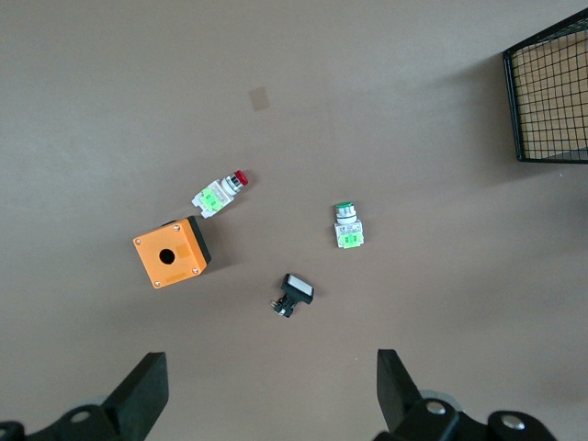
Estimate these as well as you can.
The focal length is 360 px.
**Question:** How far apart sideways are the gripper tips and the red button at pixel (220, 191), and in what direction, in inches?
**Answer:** Left: 3.9 in.

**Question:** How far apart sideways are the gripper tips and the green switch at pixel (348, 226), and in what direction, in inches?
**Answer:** Right: 3.3 in.

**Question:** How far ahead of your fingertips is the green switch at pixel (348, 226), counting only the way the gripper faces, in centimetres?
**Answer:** 35.0 cm.

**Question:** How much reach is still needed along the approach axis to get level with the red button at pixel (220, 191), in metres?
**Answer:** 0.344 m.

